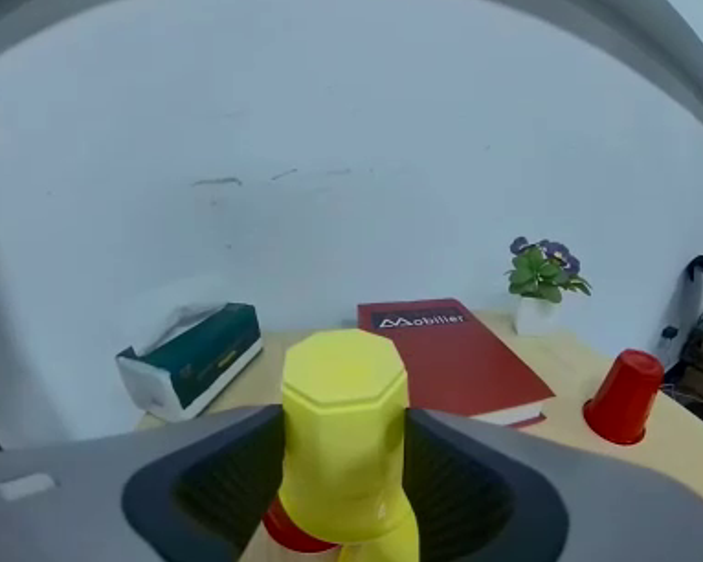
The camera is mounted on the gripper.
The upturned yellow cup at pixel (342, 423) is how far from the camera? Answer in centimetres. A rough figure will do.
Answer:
10 centimetres
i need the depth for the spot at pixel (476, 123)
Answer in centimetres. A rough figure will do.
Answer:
42 centimetres
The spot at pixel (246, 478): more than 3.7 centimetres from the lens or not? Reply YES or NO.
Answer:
YES
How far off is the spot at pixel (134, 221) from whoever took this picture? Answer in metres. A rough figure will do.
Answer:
0.36 metres
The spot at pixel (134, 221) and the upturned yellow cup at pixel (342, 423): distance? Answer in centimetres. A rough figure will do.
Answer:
45 centimetres
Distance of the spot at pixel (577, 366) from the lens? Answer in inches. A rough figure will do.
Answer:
12 inches
